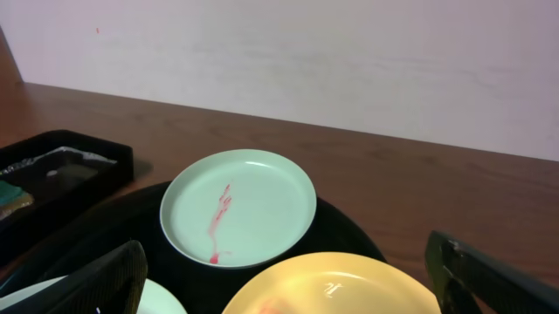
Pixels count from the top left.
the surface at x=226, y=221/the surface at x=167, y=157 closer to camera: The surface at x=226, y=221
farther target (the surface at x=326, y=235, the surface at x=414, y=84): The surface at x=414, y=84
the surface at x=540, y=204 camera range: 40.9 centimetres
range to the surface at x=279, y=119: 63.5 centimetres
depth reading for the surface at x=233, y=126: 59.9 centimetres
3D distance between the surface at x=226, y=221 and the surface at x=279, y=119: 34.8 centimetres
